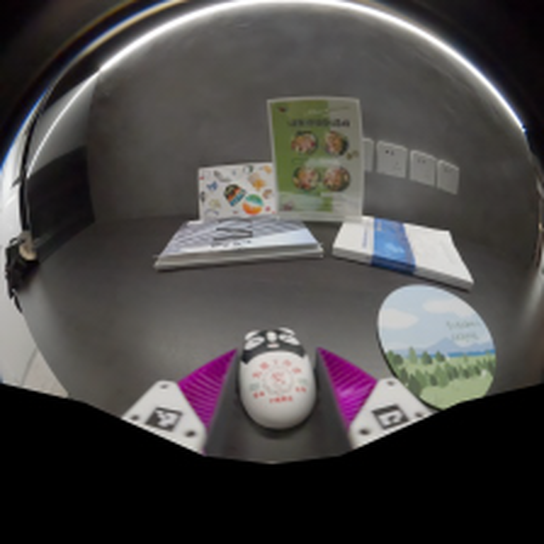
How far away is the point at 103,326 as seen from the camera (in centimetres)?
22.1

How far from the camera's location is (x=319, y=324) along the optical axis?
0.239 meters

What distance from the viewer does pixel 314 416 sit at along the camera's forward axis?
0.143 meters

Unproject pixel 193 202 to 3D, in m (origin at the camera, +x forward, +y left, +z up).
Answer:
(0.626, 0.255, 0.220)

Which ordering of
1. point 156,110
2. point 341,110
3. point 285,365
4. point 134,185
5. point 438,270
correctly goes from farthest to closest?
point 134,185 > point 156,110 > point 341,110 > point 438,270 > point 285,365

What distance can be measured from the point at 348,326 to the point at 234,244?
0.262m

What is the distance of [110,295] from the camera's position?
285 millimetres

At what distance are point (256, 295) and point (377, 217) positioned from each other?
0.445 metres

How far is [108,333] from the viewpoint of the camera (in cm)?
21.1

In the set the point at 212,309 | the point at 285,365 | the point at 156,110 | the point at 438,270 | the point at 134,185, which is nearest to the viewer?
the point at 285,365

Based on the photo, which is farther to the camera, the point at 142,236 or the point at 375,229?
the point at 142,236

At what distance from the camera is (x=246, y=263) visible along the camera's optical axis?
0.365 m

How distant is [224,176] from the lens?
527mm

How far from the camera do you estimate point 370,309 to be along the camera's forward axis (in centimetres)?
25.4

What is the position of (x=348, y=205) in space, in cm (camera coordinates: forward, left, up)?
(47.1, -18.3, 15.9)

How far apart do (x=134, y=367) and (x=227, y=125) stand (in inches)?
23.54

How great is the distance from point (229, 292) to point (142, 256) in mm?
262

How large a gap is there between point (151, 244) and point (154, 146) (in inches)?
14.65

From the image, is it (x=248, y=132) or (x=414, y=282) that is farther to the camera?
(x=248, y=132)

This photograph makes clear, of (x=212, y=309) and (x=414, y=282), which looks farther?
(x=414, y=282)

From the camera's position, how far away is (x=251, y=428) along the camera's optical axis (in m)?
0.136

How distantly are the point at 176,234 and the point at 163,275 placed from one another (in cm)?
16.8

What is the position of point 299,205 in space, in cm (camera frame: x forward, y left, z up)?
(50.0, -6.7, 16.2)
